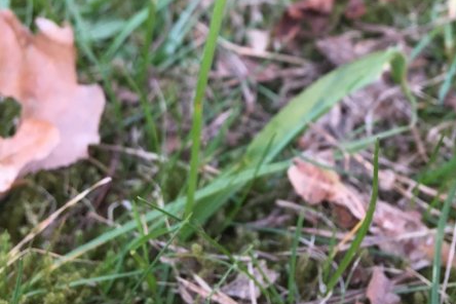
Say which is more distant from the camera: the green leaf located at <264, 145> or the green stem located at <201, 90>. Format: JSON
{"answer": "green leaf"}

